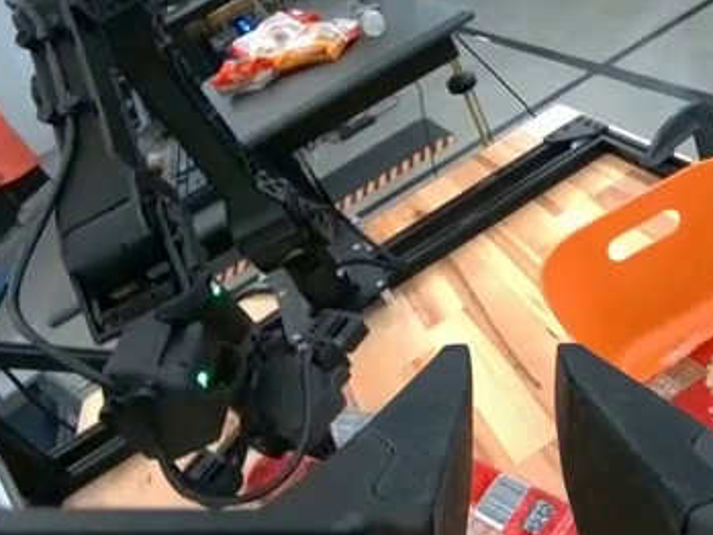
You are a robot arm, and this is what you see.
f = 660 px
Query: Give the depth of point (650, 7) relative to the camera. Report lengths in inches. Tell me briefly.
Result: The distance between the lens and point (650, 7) is 130.7 inches.
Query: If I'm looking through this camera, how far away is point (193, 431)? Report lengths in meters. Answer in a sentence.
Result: From where the picture was taken, point (193, 431) is about 0.415 meters away.
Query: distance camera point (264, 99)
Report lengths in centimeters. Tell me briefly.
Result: Point (264, 99) is at a depth of 109.9 centimeters.
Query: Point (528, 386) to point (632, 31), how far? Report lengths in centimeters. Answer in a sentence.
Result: The segment joining point (528, 386) and point (632, 31) has a length of 320.5 centimeters.
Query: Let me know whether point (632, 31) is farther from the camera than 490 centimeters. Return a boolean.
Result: False
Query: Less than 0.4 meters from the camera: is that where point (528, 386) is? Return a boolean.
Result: False
